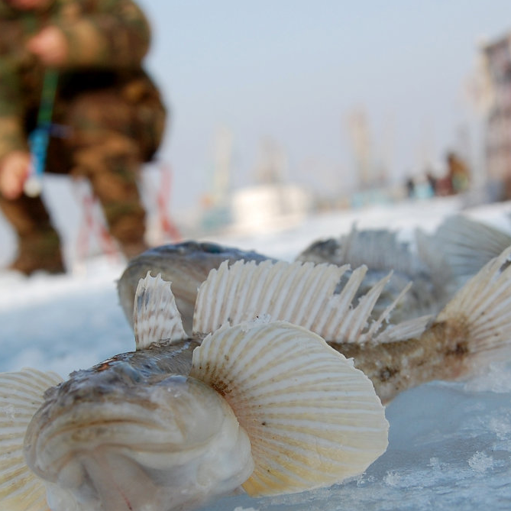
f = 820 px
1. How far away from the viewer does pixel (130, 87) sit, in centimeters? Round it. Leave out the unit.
246
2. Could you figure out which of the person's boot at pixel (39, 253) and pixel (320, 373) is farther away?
person's boot at pixel (39, 253)
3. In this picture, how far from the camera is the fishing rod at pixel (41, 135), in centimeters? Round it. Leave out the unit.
241
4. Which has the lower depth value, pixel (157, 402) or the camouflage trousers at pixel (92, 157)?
pixel (157, 402)
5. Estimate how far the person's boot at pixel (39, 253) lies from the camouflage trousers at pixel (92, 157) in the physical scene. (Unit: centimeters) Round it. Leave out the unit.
37
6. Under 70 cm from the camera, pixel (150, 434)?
no
